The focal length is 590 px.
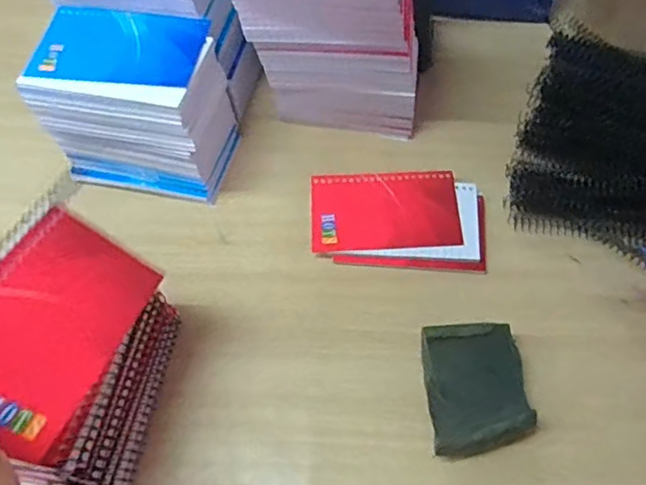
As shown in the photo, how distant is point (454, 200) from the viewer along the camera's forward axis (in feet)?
1.770

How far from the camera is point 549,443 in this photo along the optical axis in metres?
0.439

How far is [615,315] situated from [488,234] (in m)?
0.130

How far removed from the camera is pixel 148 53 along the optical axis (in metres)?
0.506

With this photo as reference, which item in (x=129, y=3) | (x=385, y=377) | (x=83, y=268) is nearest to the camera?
(x=83, y=268)

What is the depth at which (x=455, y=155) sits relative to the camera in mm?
578

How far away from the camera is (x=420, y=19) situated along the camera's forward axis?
0.603 meters

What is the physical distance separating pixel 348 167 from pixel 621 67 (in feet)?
0.897

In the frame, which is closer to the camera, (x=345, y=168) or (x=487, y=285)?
(x=487, y=285)

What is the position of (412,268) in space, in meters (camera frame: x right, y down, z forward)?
(0.079, 0.022, 0.511)

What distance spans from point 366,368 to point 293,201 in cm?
18.2

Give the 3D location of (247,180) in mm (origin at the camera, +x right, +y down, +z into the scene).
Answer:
(-72, -61, 584)

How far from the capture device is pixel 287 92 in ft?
1.873

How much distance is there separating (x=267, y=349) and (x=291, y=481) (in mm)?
103

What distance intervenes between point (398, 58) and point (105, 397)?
0.360 m

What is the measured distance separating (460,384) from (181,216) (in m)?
0.298

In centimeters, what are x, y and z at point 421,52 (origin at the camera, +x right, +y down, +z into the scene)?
(10.5, -20.1, 61.2)

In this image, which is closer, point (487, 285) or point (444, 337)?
point (444, 337)

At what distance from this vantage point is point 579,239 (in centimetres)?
52.1

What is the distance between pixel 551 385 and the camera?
459 millimetres

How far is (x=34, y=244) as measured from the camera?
1.221ft

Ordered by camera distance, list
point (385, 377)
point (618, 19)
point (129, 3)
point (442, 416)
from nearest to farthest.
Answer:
point (442, 416) → point (385, 377) → point (129, 3) → point (618, 19)

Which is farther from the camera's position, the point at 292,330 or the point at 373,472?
the point at 292,330
